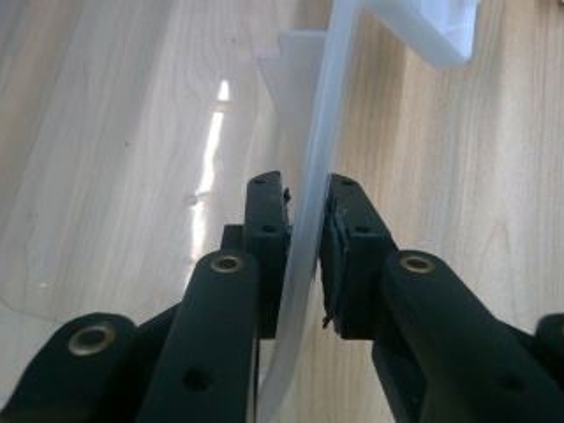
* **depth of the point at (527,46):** 181 mm
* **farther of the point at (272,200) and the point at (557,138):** The point at (557,138)
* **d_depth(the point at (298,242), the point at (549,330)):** 27 mm
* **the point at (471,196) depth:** 169 mm
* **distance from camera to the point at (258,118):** 195 mm
